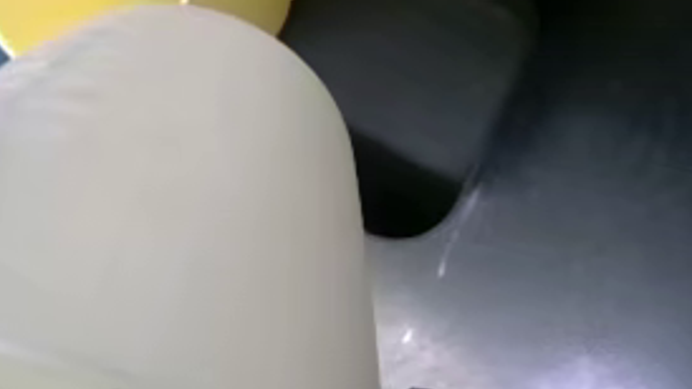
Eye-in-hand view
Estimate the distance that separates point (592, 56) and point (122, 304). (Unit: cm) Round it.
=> I'd say 21 centimetres.
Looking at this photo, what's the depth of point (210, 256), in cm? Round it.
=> Maybe 8 centimetres.
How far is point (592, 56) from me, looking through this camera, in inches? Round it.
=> The depth is 10 inches.
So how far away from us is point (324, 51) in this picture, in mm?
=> 281 millimetres from the camera.
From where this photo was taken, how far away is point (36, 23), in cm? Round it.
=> I'd estimate 23 centimetres.
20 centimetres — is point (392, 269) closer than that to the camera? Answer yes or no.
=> No.
